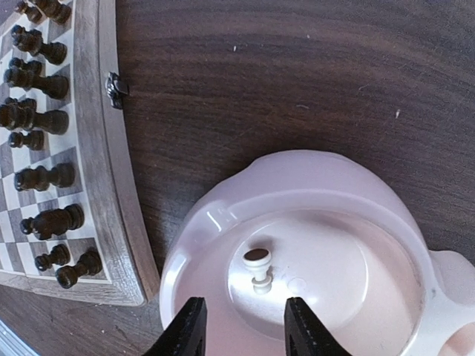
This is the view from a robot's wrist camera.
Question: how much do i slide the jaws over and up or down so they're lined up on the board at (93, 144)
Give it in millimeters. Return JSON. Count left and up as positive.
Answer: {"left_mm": 94, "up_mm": 50}

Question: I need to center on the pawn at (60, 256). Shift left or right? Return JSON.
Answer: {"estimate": "left"}

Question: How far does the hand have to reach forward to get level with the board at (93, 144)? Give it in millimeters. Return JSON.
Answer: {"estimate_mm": 70}

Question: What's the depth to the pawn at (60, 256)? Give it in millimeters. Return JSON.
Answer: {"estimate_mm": 142}

